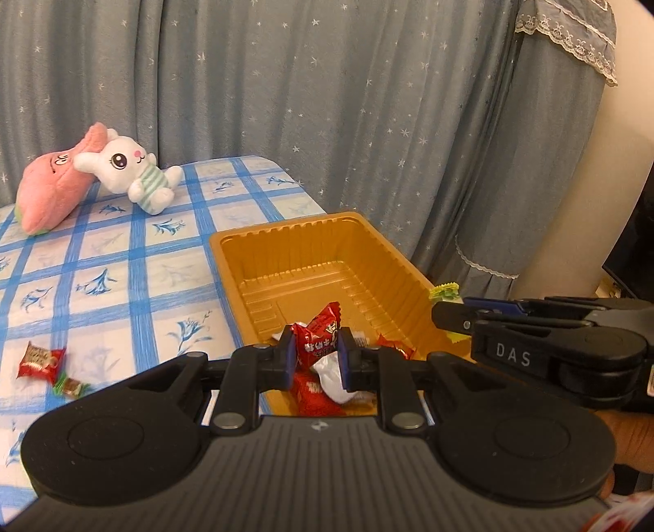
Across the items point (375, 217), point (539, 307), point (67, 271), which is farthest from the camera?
point (375, 217)

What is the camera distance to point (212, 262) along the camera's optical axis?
40.8 cm

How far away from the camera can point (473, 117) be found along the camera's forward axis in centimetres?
101.8

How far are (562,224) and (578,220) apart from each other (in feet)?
0.315

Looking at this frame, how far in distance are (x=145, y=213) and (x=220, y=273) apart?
29.2 cm

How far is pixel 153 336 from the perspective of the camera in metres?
0.299

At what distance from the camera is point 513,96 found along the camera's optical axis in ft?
2.734

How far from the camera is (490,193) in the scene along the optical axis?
104.8 cm

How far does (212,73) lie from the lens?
58.8cm

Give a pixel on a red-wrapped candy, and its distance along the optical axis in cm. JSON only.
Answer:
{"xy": [321, 334], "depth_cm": 14.3}

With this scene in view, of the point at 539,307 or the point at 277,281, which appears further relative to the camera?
the point at 277,281

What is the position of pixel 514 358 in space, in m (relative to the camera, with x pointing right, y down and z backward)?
(0.086, 0.044, -0.110)

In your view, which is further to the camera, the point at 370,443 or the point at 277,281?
the point at 277,281

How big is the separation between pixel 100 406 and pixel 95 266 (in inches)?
16.13

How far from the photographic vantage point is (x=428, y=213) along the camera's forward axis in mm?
1154

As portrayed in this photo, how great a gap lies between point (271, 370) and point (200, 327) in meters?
0.260

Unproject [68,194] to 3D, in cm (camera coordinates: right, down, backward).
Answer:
(-43.1, -11.2, -38.4)

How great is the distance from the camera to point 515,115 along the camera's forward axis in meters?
0.843
